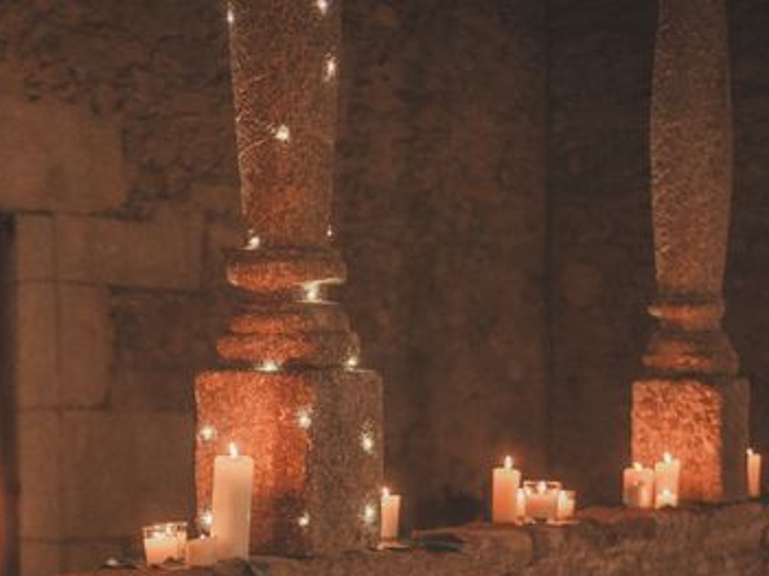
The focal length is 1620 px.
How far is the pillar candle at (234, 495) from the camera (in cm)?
376.8
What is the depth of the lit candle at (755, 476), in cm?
624.6
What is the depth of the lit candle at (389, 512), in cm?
436.7
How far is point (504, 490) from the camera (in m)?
4.742
